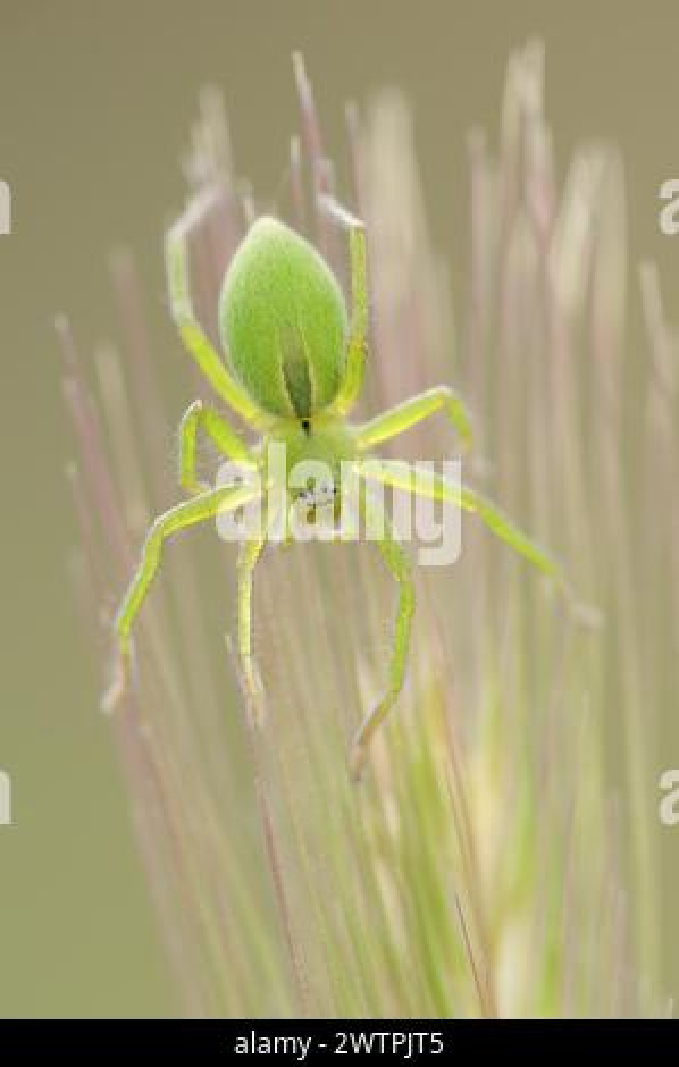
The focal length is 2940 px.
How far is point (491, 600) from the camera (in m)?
0.121
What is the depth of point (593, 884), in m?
0.114
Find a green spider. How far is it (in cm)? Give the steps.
Location: (296, 416)
Endpoints: (264, 221), (355, 770)
Size in the image = √((355 − 264)² + (770 − 221)²) = 556 px
True size ≈ 2.2 cm
Depth = focal length × true size ÷ size in the image = 2940 × 2.2 ÷ 556 = 11.6 cm
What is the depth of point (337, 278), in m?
0.112
